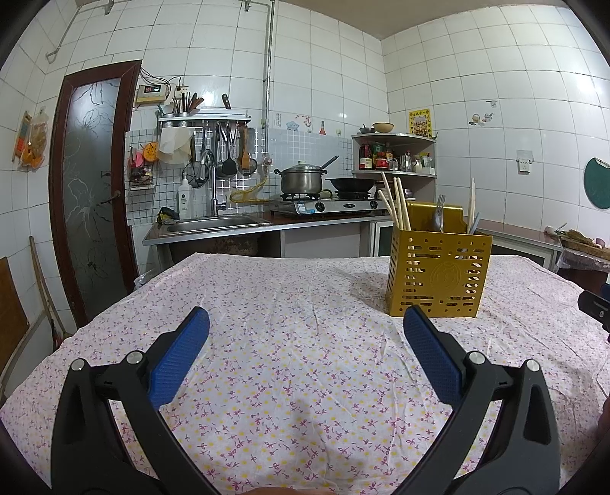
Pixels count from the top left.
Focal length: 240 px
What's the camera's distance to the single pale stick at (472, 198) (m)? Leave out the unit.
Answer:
0.33
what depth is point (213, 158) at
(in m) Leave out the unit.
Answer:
1.23
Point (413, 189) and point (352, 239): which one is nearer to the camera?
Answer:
point (352, 239)
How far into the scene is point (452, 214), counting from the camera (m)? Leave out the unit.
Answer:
0.34
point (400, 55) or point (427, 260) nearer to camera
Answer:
point (427, 260)
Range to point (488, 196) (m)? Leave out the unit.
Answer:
1.39
